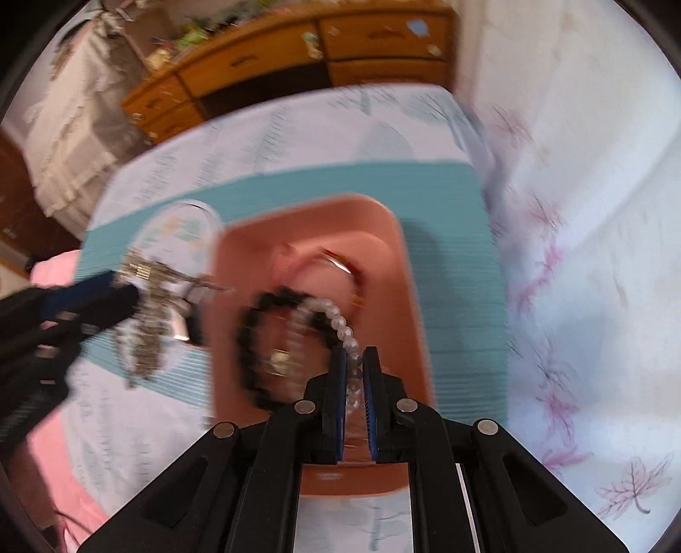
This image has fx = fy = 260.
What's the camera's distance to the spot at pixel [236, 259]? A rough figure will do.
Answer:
around 7 in
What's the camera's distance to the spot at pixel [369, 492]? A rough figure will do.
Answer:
around 4 in
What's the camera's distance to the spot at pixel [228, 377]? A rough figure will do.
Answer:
around 6 in
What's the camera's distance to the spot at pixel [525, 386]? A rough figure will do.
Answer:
around 12 in
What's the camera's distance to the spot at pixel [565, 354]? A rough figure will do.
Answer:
around 8 in
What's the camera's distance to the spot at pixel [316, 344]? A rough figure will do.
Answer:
around 7 in
